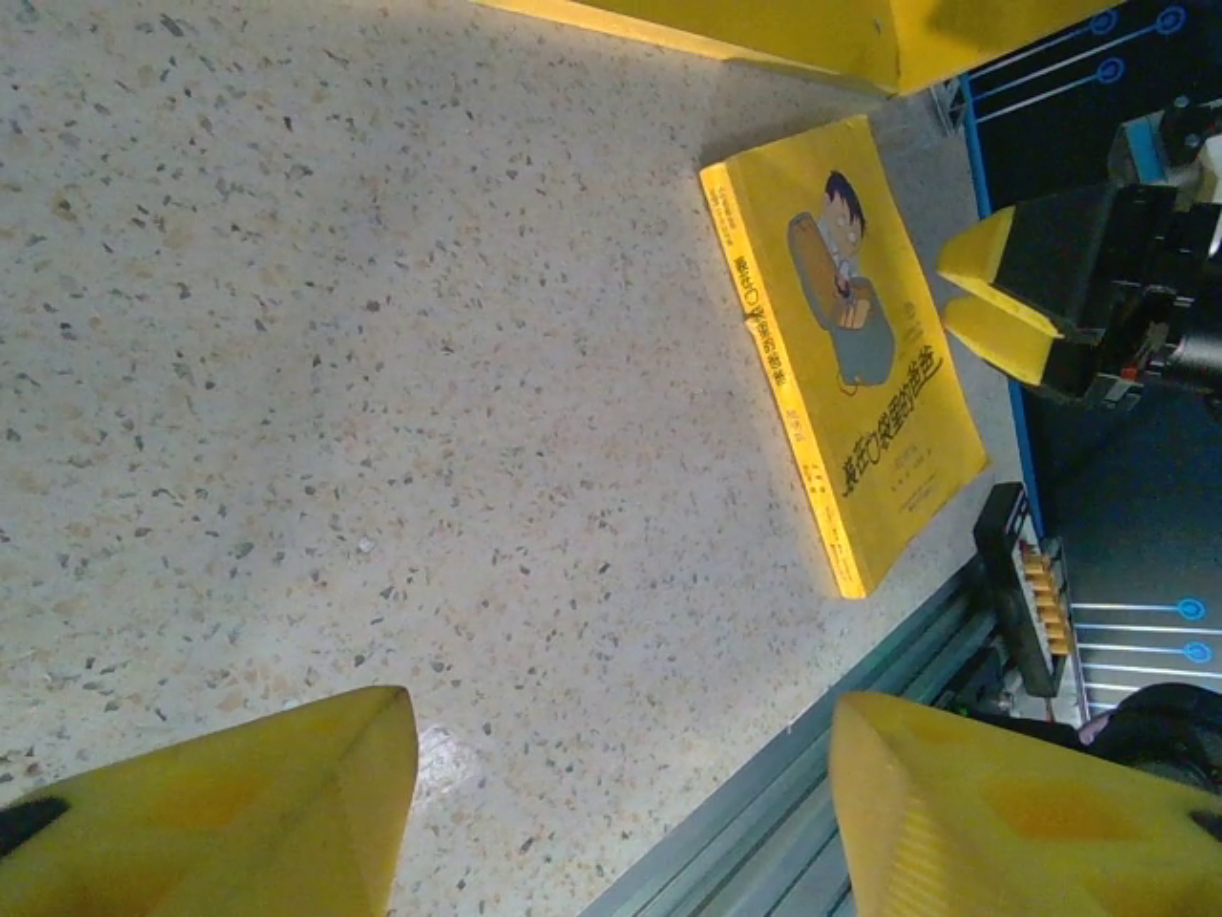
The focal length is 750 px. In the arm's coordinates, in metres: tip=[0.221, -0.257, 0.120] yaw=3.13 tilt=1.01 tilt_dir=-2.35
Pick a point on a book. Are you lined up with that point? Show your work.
Book: at (825, 268)
Going straight down, the gripper lands at: (261, 667)
Error right in the image ≈ 0.238 m
Error up in the image ≈ 0.169 m
Image right, in the arm's axes = (cos(yaw), sin(yaw)) = (cos(3.13), sin(3.13)) = (-1.000, 0.012)
Image up, in the arm's axes = (-sin(yaw), cos(yaw)) = (-0.012, -1.000)
Move = error right × image right + error up × image up = 0.238 × (-1.000, 0.012) + 0.169 × (-0.012, -1.000) = (-0.240, -0.166) m
New position = tip + move = (0.221, -0.257) + (-0.240, -0.166) = (-0.019, -0.423) m
Distance to move = √((-0.240)² + (-0.166)²) = 0.292 m
Lined up (within 0.02 m)? 0.292 ≥ 0.02, so no
